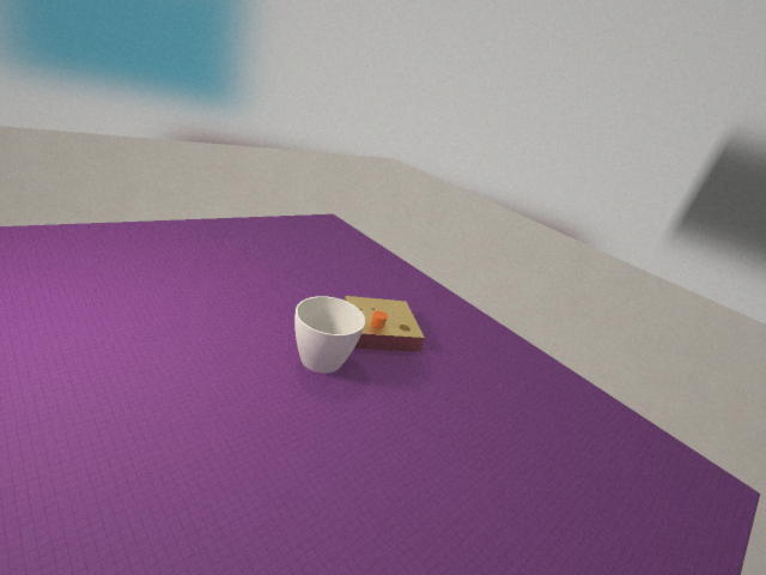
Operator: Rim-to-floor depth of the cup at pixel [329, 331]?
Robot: About 6.6 cm
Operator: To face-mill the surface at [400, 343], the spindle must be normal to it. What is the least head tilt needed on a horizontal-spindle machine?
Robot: About 0°
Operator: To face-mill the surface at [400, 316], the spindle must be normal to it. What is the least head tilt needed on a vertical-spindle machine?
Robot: About 0°
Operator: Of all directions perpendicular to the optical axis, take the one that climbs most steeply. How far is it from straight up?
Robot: About 27°
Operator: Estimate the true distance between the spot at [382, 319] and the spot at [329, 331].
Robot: About 8.1 cm
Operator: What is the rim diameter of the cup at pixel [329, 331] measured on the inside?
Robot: About 8.8 cm
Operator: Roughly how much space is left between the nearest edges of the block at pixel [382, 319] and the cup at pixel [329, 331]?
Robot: About 1.8 cm
